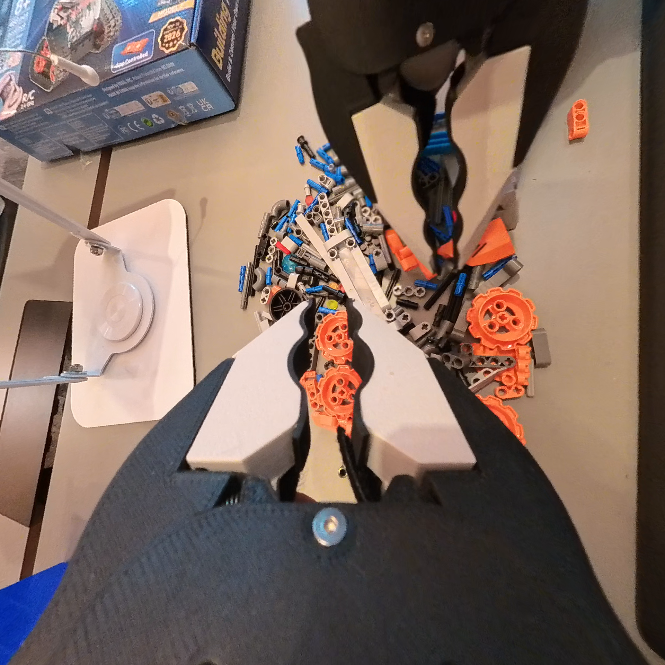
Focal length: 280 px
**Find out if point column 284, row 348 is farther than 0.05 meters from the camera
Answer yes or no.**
Yes

